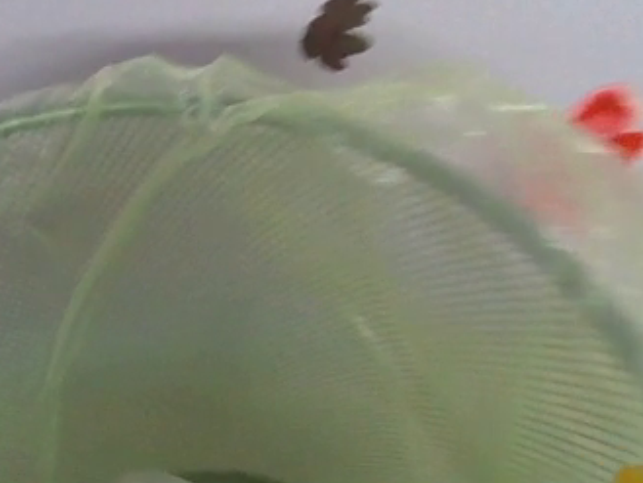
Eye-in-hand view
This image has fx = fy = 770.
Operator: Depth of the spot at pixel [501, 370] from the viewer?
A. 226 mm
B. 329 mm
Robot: A
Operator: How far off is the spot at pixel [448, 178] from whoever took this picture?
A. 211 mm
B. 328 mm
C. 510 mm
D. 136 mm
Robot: A
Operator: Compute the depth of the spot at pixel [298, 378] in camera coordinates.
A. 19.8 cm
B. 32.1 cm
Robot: B
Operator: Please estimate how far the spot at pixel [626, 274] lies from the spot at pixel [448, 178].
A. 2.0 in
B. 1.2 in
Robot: A
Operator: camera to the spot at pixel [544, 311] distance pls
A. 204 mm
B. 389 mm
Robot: A
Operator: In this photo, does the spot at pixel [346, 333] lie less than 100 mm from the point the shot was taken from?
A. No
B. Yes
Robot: A
